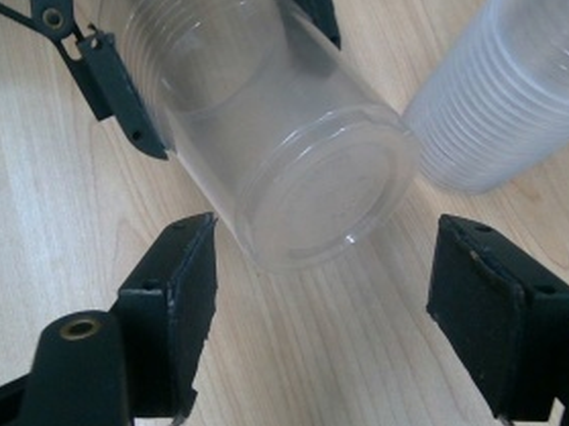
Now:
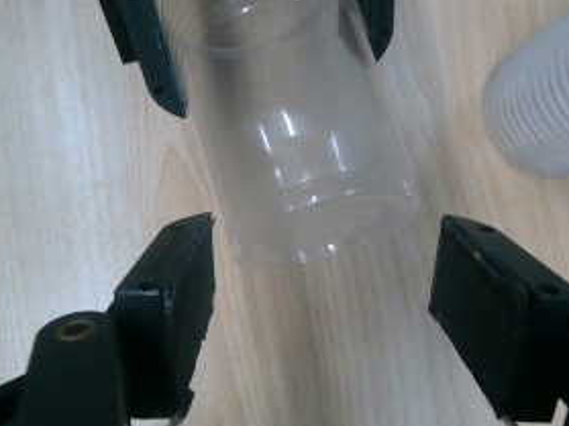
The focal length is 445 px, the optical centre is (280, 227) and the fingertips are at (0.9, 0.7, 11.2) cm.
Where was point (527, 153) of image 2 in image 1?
[451, 175]
